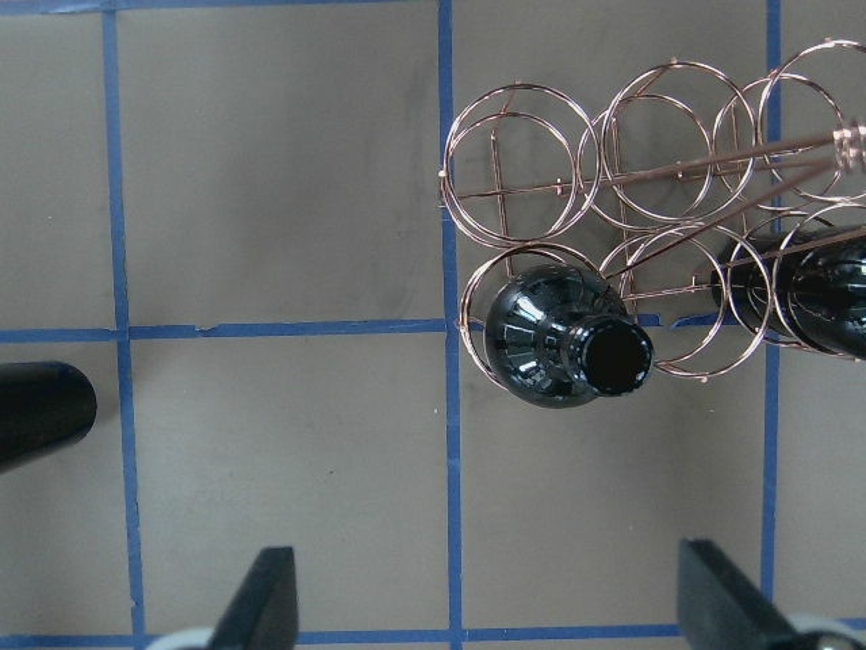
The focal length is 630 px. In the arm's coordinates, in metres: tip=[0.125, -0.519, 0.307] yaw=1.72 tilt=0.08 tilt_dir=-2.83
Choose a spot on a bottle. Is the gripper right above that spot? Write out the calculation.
Bottle: pixel (563, 344)
Where the gripper would land: (459, 396)
Offset right in the picture: about 0.035 m
Offset up in the picture: about 0.049 m
Picture right, in the arm's axes = (cos(yaw), sin(yaw)) = (cos(1.72), sin(1.72)) = (-0.149, 0.989)
Picture up, in the arm's axes = (-sin(yaw), cos(yaw)) = (-0.989, -0.149)
Move = offset right * picture right + offset up * picture up = 0.035 * (-0.149, 0.989) + 0.049 * (-0.989, -0.149) = (-0.054, 0.027) m
New position = tip + move = (0.125, -0.519) + (-0.054, 0.027) = (0.071, -0.492) m
Length of the move = sqrt((-0.054)^2 + 0.027^2) = 0.060 m
Lined up (within 0.02 m)? 0.060 >= 0.02, so no
